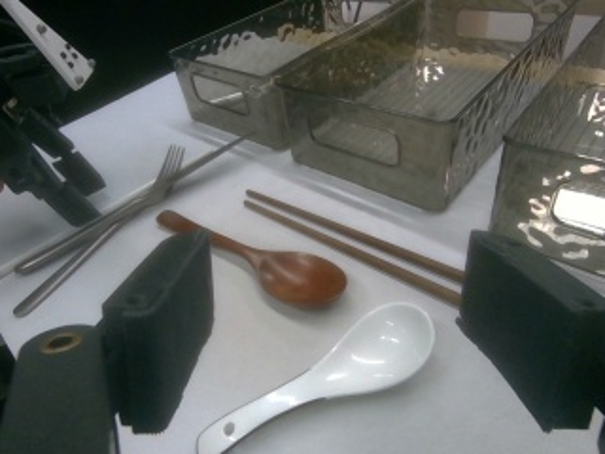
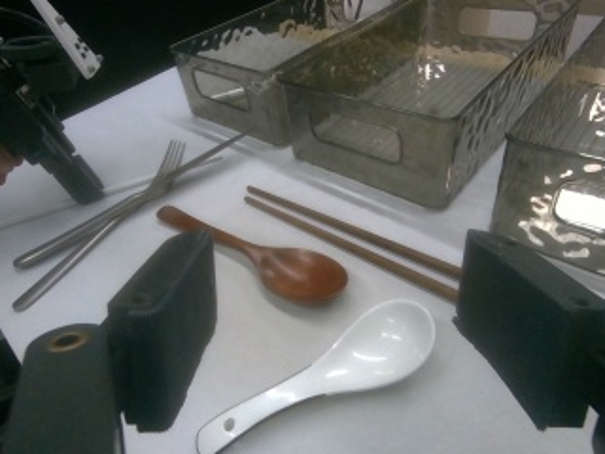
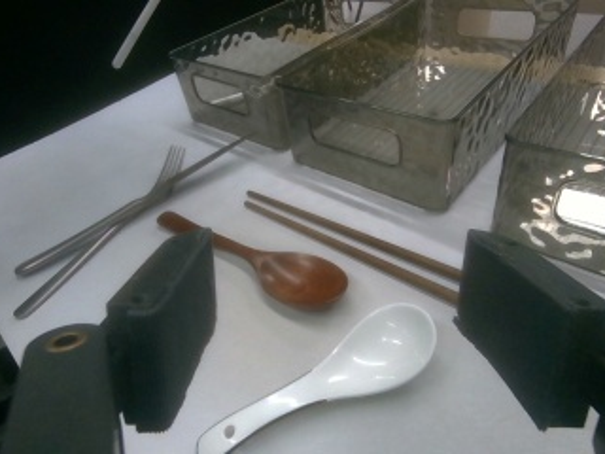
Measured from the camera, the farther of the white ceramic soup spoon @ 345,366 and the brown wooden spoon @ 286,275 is the brown wooden spoon.
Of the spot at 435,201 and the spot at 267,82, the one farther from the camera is the spot at 267,82.
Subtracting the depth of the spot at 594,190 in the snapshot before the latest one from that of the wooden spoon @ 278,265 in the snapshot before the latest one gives 49 millimeters.
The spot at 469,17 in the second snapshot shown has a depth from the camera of 449 millimeters.
